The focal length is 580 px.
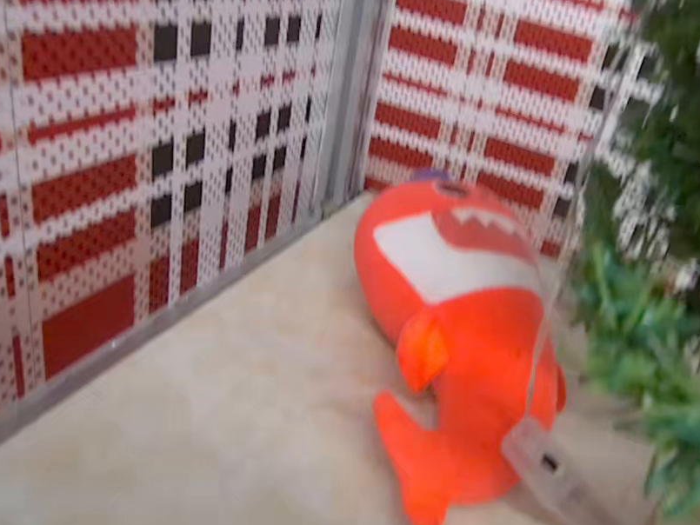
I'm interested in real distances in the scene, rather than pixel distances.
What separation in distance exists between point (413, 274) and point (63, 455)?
6.96 inches

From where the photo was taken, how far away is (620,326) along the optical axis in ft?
0.40

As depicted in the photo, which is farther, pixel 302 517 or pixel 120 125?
pixel 120 125

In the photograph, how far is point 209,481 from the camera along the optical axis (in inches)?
10.54

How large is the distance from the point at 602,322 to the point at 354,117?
0.47m

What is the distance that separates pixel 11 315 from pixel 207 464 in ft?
0.44

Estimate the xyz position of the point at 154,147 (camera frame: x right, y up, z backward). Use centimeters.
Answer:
(-11.6, 6.6, -37.4)

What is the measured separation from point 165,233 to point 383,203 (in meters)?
0.16

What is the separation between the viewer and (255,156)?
0.49 meters

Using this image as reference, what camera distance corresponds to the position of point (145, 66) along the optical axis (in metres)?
0.35

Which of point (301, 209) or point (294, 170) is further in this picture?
point (301, 209)

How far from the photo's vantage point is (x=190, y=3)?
36.1 cm

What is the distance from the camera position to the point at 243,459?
28.0cm

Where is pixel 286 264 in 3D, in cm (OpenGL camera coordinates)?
(-4.3, -0.1, -43.3)

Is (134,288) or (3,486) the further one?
(134,288)

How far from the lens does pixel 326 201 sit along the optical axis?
0.60 meters

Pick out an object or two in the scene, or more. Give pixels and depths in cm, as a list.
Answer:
- red plush fish (445,350): 29.4 cm

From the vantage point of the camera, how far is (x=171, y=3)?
1.135 feet
